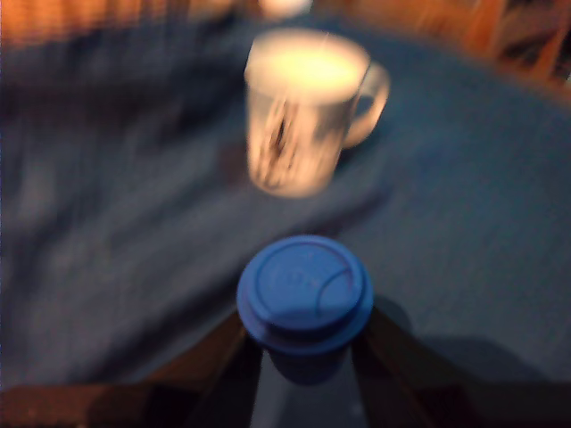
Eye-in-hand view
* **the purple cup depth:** Not in frame
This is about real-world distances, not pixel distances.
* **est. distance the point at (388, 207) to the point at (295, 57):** 135 millimeters
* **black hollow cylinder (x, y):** Not in frame
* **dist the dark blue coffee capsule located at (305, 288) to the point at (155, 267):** 147 millimeters
